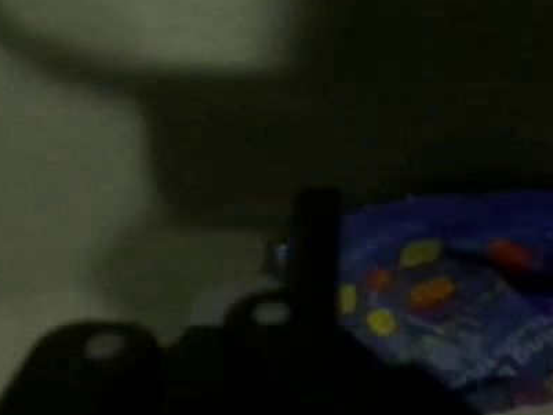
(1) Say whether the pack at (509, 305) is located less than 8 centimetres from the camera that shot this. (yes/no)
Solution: No
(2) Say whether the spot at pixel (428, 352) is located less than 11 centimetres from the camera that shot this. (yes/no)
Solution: No
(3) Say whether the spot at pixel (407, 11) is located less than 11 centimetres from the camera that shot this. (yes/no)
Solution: No
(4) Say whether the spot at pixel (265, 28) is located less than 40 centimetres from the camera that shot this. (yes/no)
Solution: Yes
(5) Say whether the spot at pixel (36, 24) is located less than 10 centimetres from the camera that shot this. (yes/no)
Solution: No
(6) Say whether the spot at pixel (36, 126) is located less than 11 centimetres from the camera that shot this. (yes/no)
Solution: No
